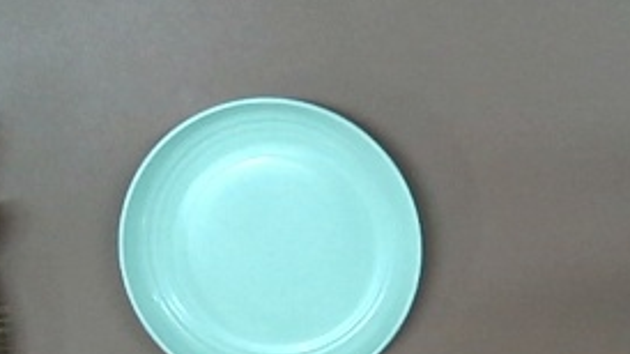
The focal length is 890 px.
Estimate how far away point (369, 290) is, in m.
0.60
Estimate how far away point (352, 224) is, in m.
0.60
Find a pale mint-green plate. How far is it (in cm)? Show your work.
Location: (267, 237)
Endpoints: (120, 245), (419, 245)
Apparent span = 419 - 120 = 299 px
True span ~ 19.6 cm
Depth = focal length * true span / apparent span = 890 * 19.6 / 299 = 58.3 cm
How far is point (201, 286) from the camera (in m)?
0.61
